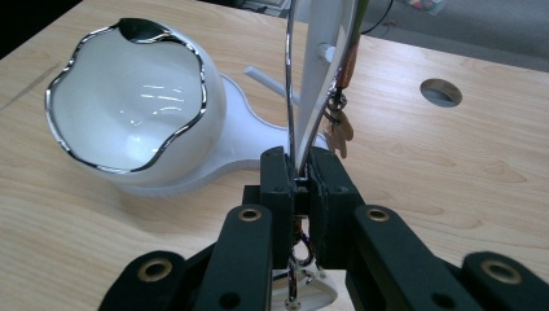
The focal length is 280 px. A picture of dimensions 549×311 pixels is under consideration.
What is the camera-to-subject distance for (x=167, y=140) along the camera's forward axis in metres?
0.19

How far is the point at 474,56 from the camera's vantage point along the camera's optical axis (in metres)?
1.34

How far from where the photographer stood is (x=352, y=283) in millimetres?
77

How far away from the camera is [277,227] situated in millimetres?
81

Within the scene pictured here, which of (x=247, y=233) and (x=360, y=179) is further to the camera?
(x=360, y=179)

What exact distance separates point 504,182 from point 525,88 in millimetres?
155

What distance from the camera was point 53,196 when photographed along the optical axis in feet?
0.85

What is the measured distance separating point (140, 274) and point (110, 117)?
244 millimetres

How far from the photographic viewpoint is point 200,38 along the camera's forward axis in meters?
0.39

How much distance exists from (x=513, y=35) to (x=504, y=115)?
1.59m

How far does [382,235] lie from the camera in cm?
6.6

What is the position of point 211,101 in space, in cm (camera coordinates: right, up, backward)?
(-4.5, 4.0, -20.7)

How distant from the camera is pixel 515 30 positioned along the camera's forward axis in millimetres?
1462

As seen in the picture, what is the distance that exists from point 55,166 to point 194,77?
0.566ft

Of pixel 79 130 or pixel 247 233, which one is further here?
pixel 79 130

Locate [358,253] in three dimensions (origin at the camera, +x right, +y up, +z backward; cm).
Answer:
(2.3, -2.6, -7.5)

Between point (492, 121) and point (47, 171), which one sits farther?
point (492, 121)
